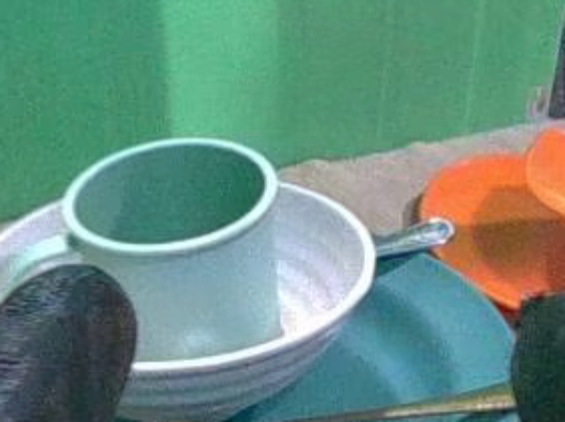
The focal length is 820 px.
In this image, the depth of the spot at pixel (545, 275) is roughly 17.1 inches.
Between the spot at pixel (153, 15) and the spot at pixel (421, 411), the one lying at greater depth is the spot at pixel (153, 15).
Seen from the camera, the spot at pixel (77, 43) lies at a depth of 19.1 inches.
The camera's distance to the spot at pixel (415, 9) comes out to 22.8 inches.
